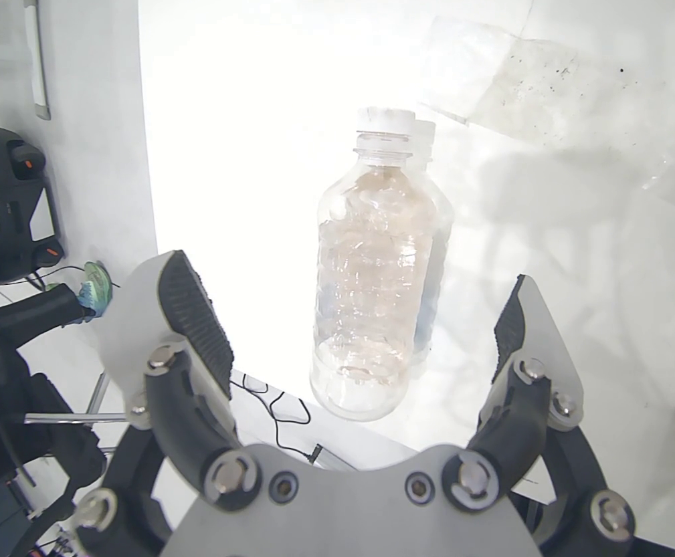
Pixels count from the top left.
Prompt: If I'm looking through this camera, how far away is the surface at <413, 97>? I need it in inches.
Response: 6.9 in

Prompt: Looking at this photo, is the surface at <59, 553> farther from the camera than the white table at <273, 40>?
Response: yes

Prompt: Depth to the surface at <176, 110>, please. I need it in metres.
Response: 0.253 m

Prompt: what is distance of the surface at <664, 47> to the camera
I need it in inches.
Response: 4.7 in

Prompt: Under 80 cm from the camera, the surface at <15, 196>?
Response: no

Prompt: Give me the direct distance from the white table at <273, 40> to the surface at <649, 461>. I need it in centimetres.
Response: 36.9 cm

